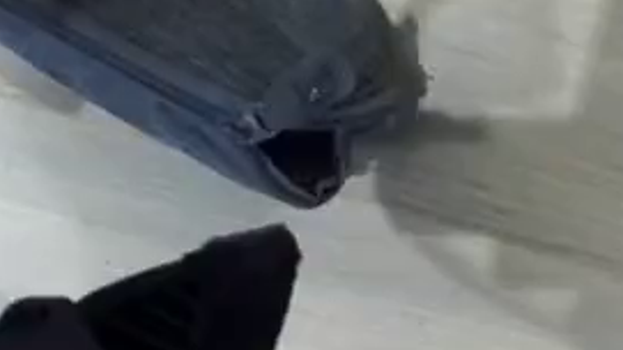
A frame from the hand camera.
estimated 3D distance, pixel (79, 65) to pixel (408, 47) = 5 inches
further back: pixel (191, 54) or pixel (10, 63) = pixel (10, 63)
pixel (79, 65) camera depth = 12 inches
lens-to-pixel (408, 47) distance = 14 inches
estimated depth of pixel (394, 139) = 14 inches
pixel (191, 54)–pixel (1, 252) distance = 7 inches
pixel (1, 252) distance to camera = 17 inches
